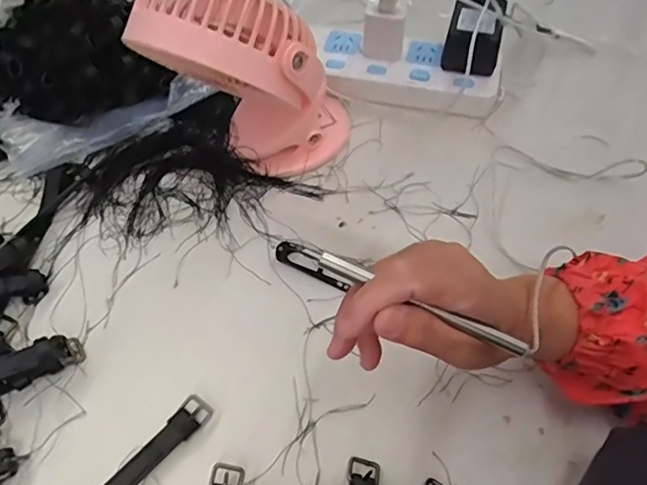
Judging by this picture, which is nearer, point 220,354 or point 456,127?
point 220,354

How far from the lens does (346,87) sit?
0.518m

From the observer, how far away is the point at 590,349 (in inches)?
13.42

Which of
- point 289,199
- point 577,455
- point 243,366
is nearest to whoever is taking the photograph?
point 577,455

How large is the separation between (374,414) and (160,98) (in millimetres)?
353

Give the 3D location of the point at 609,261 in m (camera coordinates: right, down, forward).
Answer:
(0.192, 0.013, 0.370)

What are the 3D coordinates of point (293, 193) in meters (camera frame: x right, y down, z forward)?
(-0.026, -0.043, 0.481)

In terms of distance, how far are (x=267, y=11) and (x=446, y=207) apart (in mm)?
216

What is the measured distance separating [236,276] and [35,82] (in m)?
0.259

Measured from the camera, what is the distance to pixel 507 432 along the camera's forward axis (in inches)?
15.18

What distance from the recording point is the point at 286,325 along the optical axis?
17.09 inches

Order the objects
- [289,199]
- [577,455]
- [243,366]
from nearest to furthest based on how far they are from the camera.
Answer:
[577,455]
[243,366]
[289,199]

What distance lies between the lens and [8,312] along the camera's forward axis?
0.440 m

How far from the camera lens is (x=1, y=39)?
1.645ft

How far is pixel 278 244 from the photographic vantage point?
0.460 m

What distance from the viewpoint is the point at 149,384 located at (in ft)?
1.366

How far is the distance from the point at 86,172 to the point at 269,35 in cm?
22.7

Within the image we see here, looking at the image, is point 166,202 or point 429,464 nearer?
point 429,464

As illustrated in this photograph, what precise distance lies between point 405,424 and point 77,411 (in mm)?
241

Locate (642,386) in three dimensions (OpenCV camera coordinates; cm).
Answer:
(19.7, 8.9, 34.0)

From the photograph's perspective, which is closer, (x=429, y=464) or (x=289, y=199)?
(x=429, y=464)

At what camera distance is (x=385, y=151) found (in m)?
0.511

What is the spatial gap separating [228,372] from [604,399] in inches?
10.31
